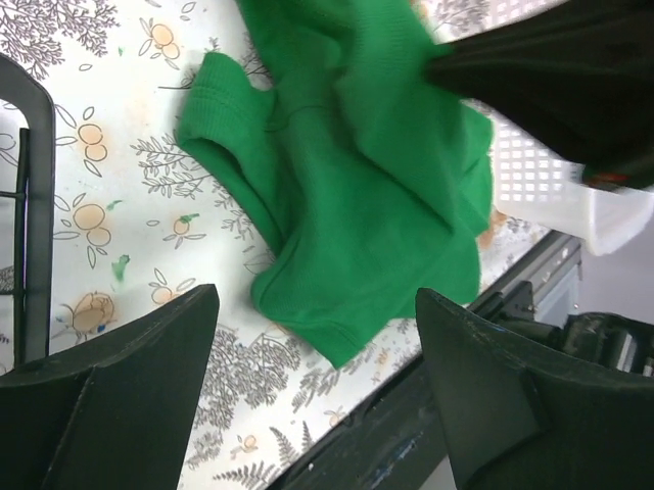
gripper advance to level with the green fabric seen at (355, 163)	9.4 centimetres
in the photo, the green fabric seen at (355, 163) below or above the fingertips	above
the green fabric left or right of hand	right
